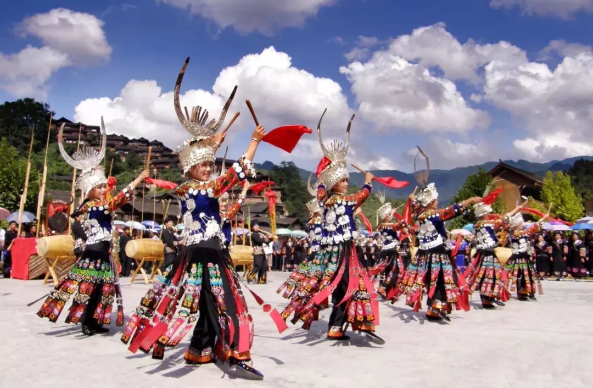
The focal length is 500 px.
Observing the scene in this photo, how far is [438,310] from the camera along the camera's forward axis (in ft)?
26.1

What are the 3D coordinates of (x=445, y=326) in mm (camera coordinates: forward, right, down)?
(7633, 2288, 2034)

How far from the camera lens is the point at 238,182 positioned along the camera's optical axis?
15.3 ft

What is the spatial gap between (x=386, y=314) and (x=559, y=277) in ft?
47.7

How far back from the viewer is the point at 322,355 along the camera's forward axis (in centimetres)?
548

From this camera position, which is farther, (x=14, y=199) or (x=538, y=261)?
(x=14, y=199)

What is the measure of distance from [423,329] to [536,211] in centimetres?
579

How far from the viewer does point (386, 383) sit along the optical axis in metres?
4.35

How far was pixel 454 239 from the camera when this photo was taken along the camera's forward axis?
1817 cm

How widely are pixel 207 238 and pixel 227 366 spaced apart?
4.09 feet

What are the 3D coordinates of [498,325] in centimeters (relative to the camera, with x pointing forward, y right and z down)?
(787, 321, 208)

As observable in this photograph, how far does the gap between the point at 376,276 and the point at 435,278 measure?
350cm

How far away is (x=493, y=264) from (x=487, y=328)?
314cm

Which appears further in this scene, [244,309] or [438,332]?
[438,332]

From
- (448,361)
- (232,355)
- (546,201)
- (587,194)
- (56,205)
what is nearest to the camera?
(232,355)

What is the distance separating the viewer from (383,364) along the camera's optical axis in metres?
5.06

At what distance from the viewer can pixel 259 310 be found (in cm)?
877

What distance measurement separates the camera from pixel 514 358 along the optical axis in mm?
5426

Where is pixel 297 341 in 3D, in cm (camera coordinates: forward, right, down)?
(624, 2, 186)

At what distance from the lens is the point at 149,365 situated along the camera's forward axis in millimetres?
4797

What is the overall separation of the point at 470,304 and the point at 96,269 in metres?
7.75

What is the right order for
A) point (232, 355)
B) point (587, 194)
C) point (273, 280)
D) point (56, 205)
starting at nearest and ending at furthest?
point (232, 355) < point (56, 205) < point (273, 280) < point (587, 194)

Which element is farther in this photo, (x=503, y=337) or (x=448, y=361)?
(x=503, y=337)
